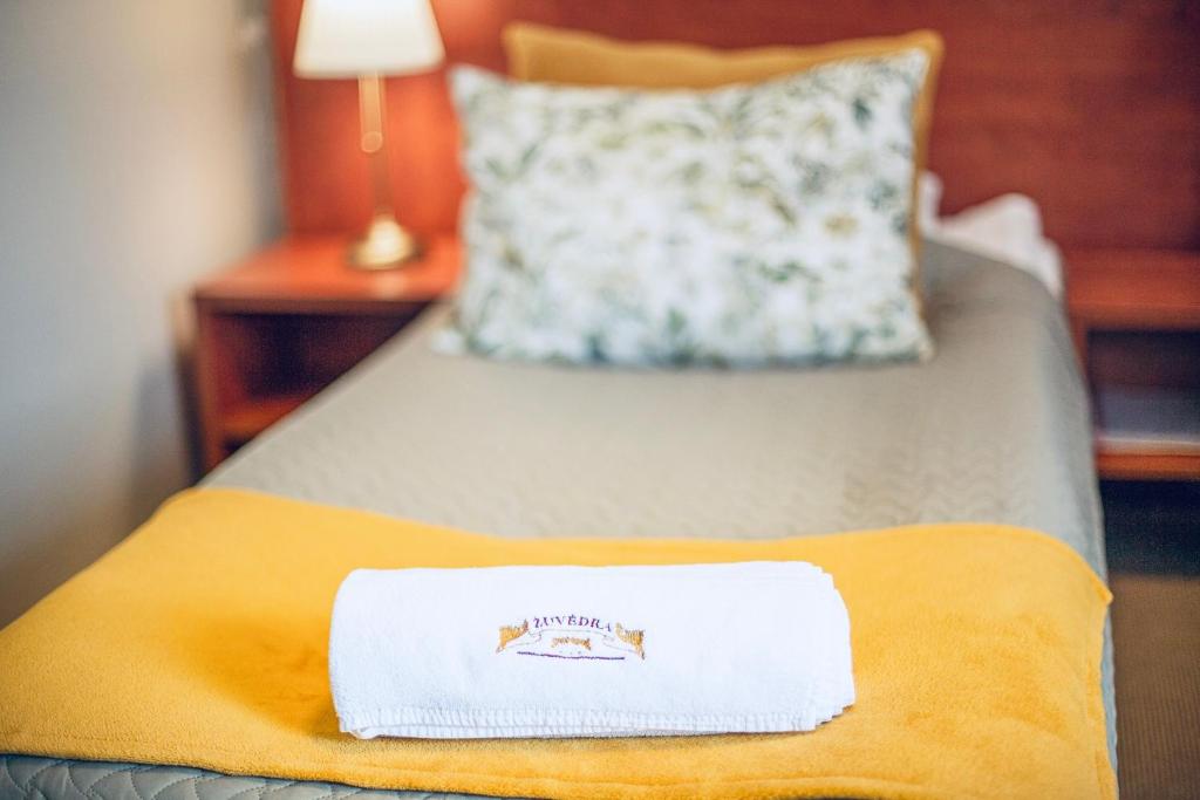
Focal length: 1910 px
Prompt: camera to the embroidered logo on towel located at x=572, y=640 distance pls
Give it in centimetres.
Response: approx. 145.3 centimetres

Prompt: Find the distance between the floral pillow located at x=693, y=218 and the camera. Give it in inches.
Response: approx. 80.8 inches

